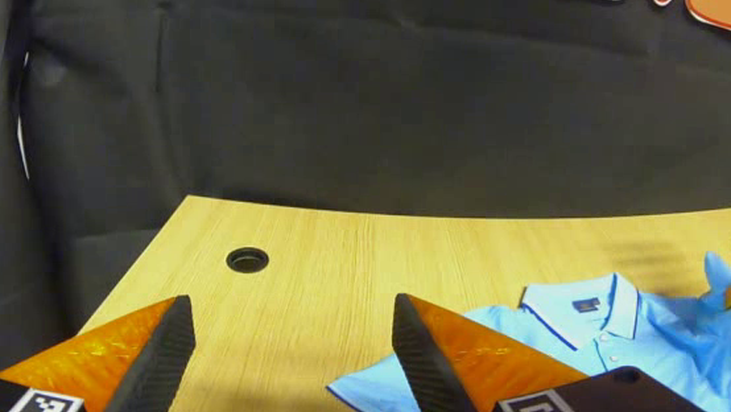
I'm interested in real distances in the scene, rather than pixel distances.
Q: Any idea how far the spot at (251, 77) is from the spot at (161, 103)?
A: ~15 cm.
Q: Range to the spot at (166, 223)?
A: ~58 cm.
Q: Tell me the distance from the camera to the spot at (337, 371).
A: ~40 cm.
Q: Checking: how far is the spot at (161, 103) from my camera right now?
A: ~55 cm.
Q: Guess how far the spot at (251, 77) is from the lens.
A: ~53 cm.
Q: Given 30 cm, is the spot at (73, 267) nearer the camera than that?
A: No.
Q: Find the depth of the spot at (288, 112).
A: ~56 cm.
